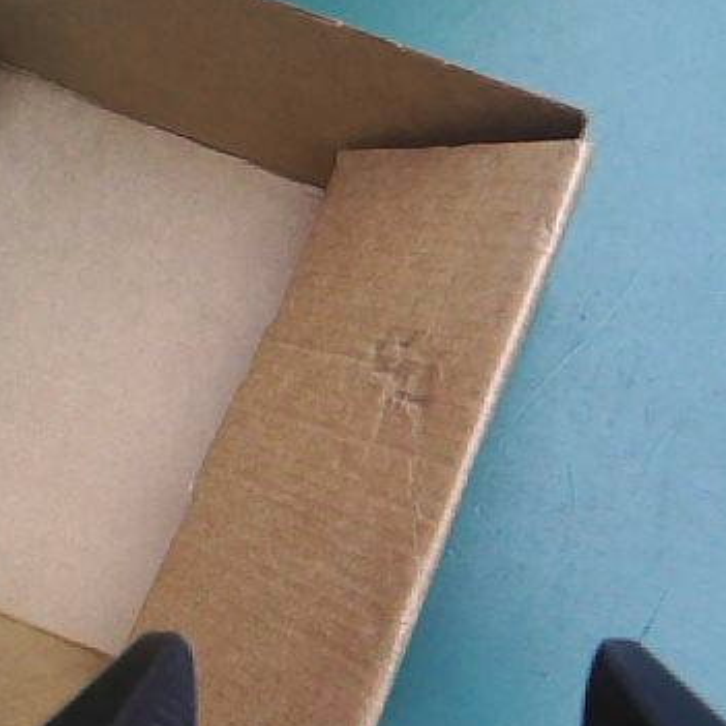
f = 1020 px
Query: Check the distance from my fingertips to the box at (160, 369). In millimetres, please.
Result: ~251 mm
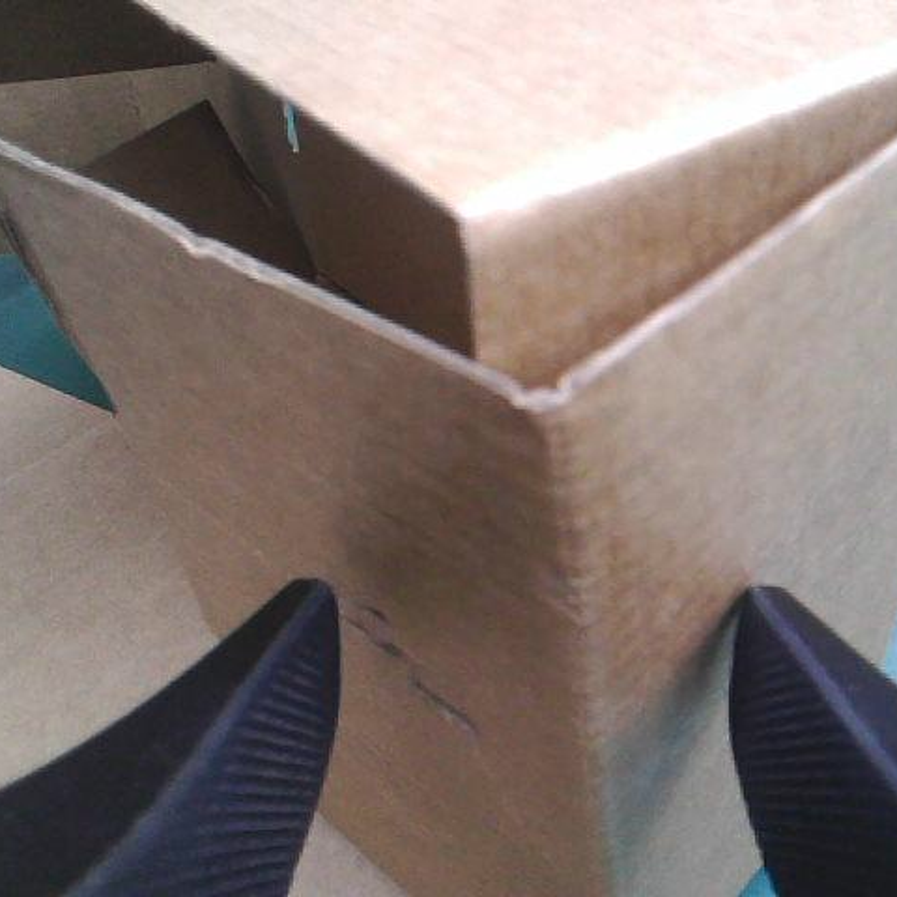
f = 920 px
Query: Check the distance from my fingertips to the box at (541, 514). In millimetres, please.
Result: ~42 mm
